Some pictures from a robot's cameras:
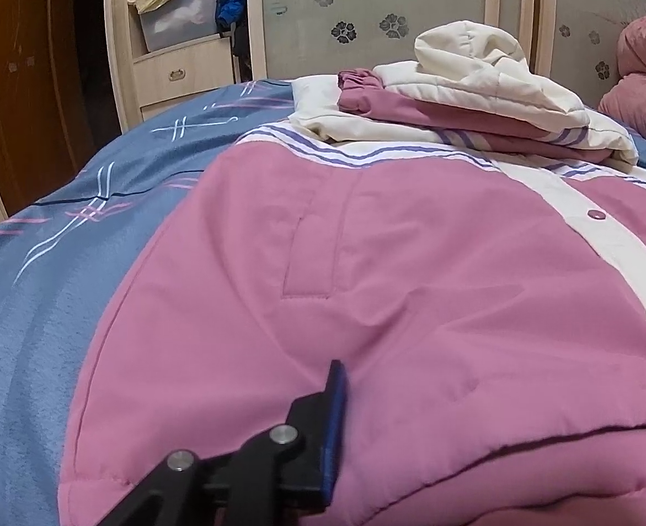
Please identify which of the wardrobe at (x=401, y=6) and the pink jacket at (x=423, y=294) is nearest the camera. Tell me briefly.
The nearer one is the pink jacket.
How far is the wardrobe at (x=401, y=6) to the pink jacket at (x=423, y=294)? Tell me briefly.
Somewhere around 117.0 cm.
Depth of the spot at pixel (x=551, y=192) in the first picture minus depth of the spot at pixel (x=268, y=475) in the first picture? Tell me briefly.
by 17.9 cm
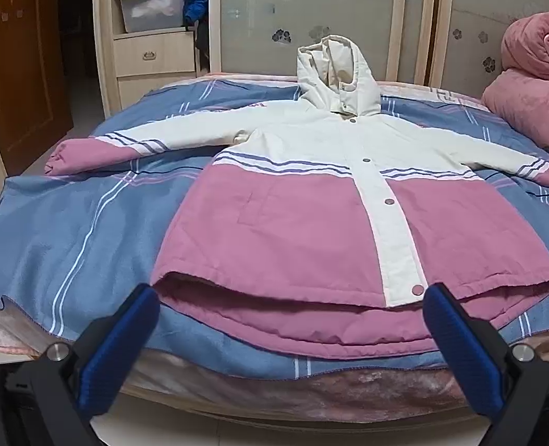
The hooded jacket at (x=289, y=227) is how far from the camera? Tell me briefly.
Its depth is about 39.5 cm.
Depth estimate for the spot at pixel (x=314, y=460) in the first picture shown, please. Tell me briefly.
The depth is 7.0 cm.
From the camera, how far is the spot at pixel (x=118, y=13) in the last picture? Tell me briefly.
Looks like 121.3 cm.
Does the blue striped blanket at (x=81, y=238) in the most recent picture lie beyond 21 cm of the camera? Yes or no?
yes
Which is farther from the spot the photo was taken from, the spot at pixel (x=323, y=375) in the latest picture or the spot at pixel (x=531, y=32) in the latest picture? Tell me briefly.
the spot at pixel (x=531, y=32) in the latest picture
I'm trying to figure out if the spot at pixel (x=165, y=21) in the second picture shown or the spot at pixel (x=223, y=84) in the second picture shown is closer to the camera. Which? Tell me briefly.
The spot at pixel (x=223, y=84) in the second picture shown.
